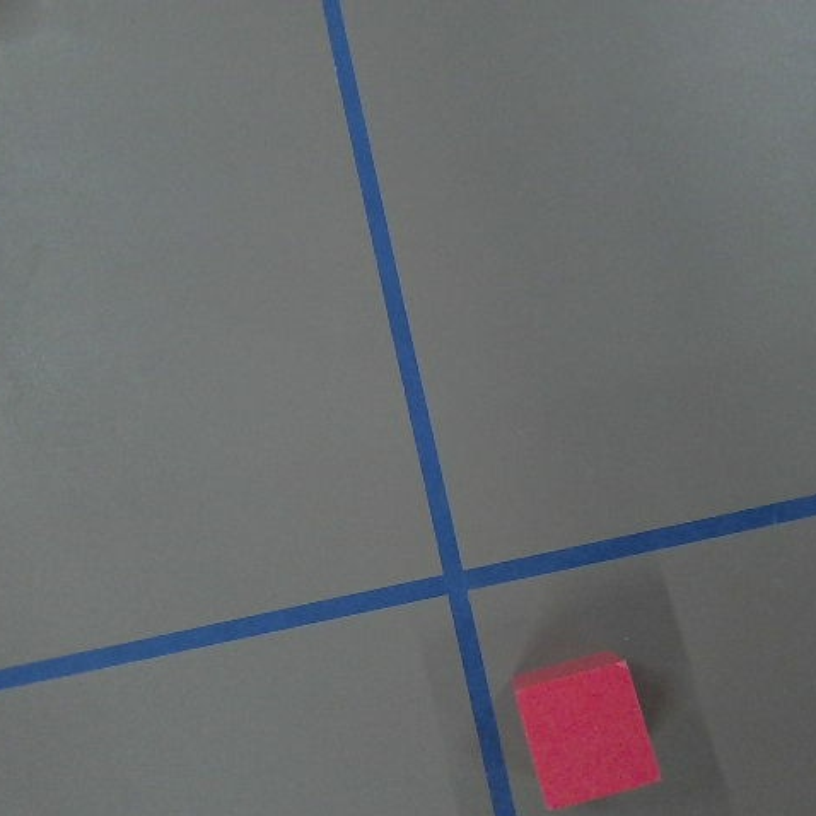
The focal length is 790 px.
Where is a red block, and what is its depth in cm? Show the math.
Location: (588, 734)
Endpoints: (530, 744), (640, 713)
Size in the image = √((640 - 530)² + (744 - 713)²) = 114 px
Physical size ≈ 4.8 cm
Distance from the camera = focal length × physical size / size in the image = 790 × 4.8 / 114 = 33.3 cm
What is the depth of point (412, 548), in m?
0.404
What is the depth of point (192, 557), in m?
0.413
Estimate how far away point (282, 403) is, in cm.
42.3
